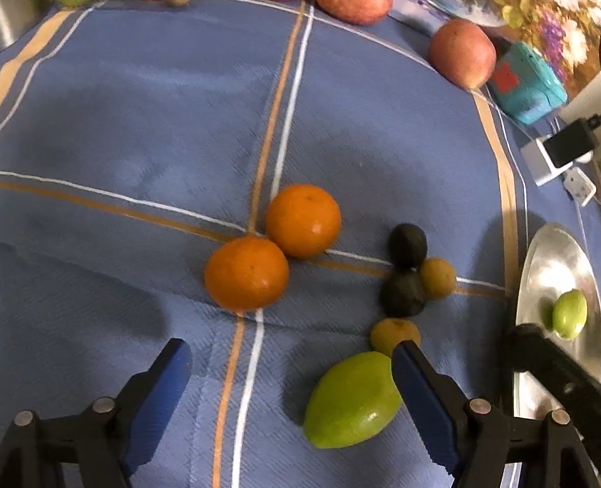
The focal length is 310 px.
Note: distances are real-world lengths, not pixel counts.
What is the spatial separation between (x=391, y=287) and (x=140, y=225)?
136 millimetres

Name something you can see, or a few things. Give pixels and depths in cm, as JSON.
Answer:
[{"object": "green fruit", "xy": [352, 400], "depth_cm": 11.9}]

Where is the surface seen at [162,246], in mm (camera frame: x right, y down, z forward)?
(-68, 1, 141)

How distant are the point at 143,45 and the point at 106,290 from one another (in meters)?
0.18

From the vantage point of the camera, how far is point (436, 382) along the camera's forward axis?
7.8 cm

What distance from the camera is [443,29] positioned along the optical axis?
23.8 cm

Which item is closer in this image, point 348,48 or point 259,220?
point 259,220

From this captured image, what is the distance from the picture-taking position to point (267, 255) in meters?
0.13

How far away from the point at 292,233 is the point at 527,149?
0.33 meters

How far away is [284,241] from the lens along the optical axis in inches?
5.59

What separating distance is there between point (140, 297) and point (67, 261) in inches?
1.77

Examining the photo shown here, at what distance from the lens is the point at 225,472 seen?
0.12 meters

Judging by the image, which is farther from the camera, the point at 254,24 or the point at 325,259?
the point at 254,24

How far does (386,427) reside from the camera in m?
0.15

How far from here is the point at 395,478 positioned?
0.459ft

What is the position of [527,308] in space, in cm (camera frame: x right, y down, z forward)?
(20.1, 5.4, 21.4)

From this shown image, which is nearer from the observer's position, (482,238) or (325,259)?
(325,259)

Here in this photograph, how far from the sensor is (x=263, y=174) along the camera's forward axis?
16.9cm
